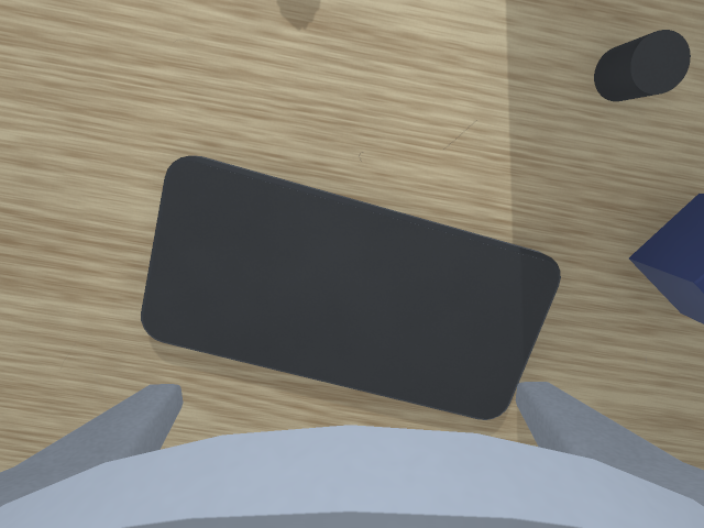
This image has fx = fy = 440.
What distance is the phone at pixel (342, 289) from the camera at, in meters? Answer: 0.159 meters
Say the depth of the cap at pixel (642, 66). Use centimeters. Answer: 13.1 centimeters
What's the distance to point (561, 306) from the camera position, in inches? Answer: 6.7 inches
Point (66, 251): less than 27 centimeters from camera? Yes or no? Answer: Yes
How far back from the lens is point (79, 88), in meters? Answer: 0.148 meters
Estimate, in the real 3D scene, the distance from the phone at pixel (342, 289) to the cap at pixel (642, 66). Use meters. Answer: 0.117 meters
